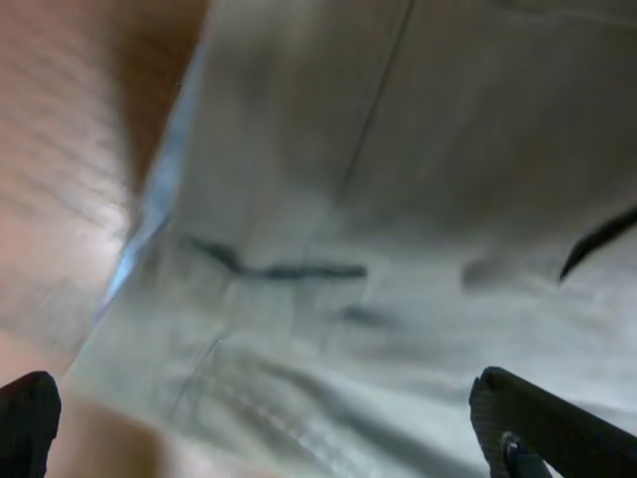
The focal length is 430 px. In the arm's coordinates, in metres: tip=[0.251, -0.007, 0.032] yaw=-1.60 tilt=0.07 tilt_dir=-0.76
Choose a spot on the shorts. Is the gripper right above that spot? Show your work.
Shorts: at (396, 199)
Where the gripper would land: (256, 288)
Offset right in the image ≈ 0.040 m
Offset up in the image ≈ 0.030 m
Image right, in the arm's axes = (cos(yaw), sin(yaw)) = (cos(-1.60), sin(-1.60)) = (-0.029, -1.000)
Image up, in the arm's axes = (-sin(yaw), cos(yaw)) = (1.000, -0.029)
Move = offset right · image right + offset up · image up = 0.040 · (-0.029, -1.000) + 0.030 · (1.000, -0.029) = (0.029, -0.041) m
Target = tip + move = (0.251, -0.007) + (0.029, -0.041) = (0.280, -0.048) m
Length of the move = √(0.029² + (-0.041)²) = 0.050 m
Lined up (within 0.02 m)? 0.050 ≥ 0.02, so no
